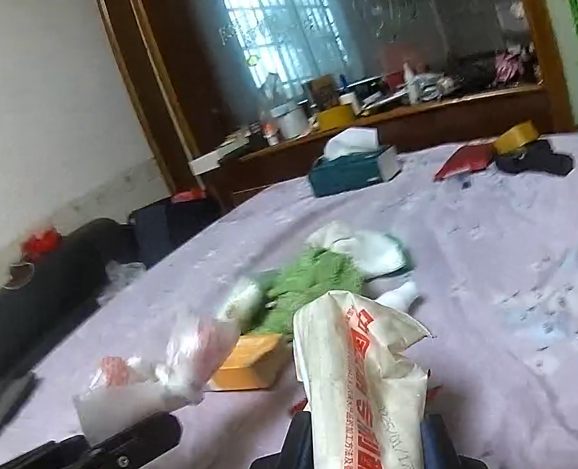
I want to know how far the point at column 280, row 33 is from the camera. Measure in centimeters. about 130.8 centimeters
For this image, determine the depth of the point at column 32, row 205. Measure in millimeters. about 1490 millimeters
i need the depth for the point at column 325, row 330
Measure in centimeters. about 13.2 centimeters
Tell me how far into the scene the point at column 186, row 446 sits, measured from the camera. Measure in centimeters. about 25.0 centimeters
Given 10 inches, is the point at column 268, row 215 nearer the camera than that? no
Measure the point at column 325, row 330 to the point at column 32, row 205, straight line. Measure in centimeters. about 175.9 centimeters
